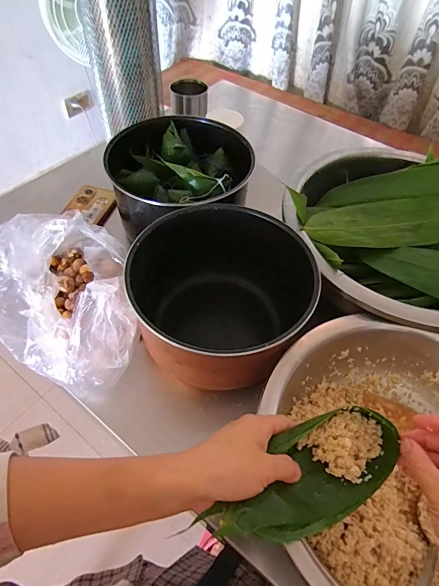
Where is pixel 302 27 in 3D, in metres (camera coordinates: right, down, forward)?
(0.308, -0.984, 1.400)

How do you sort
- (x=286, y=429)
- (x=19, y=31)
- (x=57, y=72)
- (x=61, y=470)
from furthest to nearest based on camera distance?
(x=57, y=72), (x=19, y=31), (x=286, y=429), (x=61, y=470)

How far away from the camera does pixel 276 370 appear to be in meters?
0.423

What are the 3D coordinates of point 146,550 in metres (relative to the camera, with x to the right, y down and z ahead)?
(-0.175, 0.617, 0.908)

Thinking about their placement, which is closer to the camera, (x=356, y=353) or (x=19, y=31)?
(x=356, y=353)

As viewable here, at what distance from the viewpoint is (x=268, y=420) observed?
1.057ft

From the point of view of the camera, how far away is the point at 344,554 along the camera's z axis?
0.337m

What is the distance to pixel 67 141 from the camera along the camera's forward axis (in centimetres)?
161.8

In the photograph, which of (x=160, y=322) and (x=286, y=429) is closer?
(x=286, y=429)

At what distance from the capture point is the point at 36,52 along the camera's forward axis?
1.340 meters

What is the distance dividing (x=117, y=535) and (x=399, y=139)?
1530 millimetres

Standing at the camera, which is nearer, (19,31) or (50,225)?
(50,225)

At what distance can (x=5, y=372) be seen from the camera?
120.7 cm

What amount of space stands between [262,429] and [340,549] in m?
0.142

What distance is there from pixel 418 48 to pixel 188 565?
148.1 cm

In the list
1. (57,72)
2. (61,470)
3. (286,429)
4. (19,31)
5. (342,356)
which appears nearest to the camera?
(61,470)

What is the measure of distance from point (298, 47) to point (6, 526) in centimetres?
168.9

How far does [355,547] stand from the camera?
338mm

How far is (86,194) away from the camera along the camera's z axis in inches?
28.21

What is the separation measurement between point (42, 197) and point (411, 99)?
123.7 centimetres

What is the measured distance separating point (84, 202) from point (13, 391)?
2.549 ft

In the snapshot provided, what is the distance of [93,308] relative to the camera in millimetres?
432

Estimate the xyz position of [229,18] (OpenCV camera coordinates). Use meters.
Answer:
(0.041, -1.083, 1.491)
